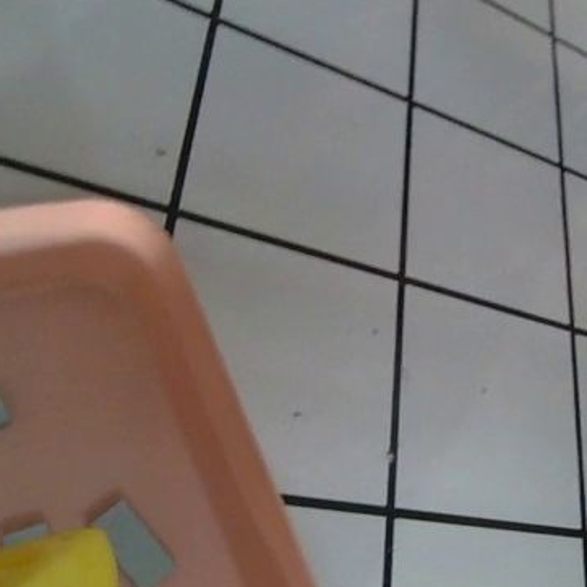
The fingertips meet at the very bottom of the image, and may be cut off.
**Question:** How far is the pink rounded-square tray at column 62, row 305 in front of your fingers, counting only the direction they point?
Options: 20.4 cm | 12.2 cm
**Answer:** 12.2 cm

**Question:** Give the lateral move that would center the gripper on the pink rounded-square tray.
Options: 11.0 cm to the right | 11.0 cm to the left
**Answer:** 11.0 cm to the left

